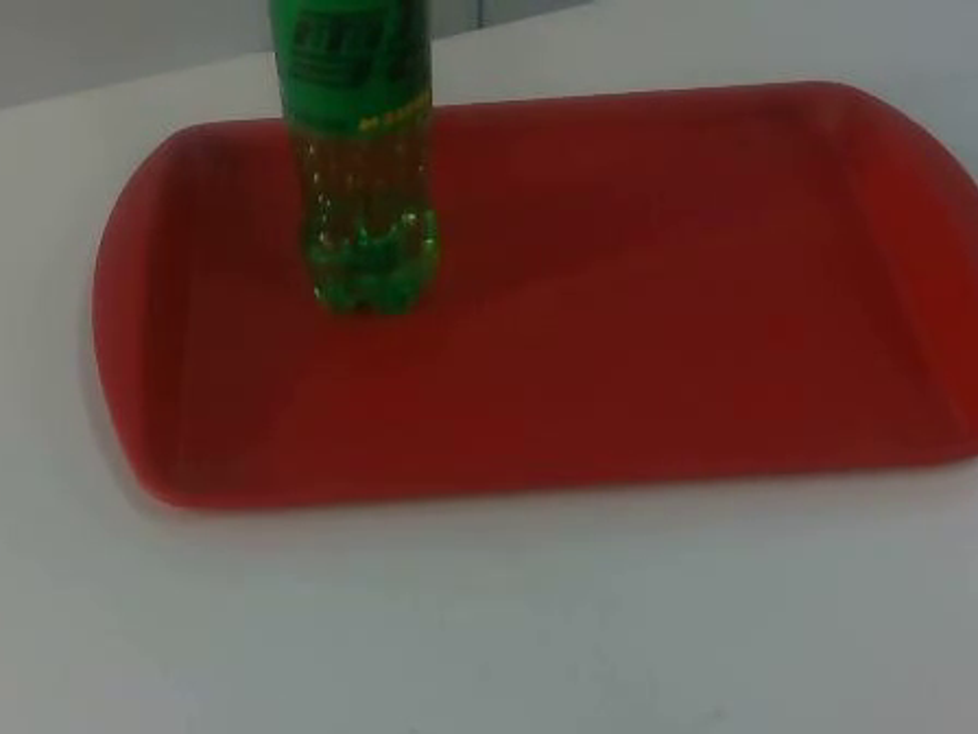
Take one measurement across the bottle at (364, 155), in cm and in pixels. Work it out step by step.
True span ~ 5.3 cm
Endpoints: (296, 159), (427, 152)
Span in the image = sqrt((427 - 296)**2 + (159 - 152)**2) = 131 px
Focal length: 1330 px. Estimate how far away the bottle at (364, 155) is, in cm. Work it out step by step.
Depth = focal length * true span / span in the image = 1330 * 5.3 / 131 = 53.8 cm
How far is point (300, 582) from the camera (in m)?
0.500
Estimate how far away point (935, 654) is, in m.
0.469
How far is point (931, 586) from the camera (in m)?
0.487
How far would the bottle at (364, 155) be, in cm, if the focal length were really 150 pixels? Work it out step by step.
Depth = focal length * true span / span in the image = 150 * 5.3 / 131 = 6.1 cm
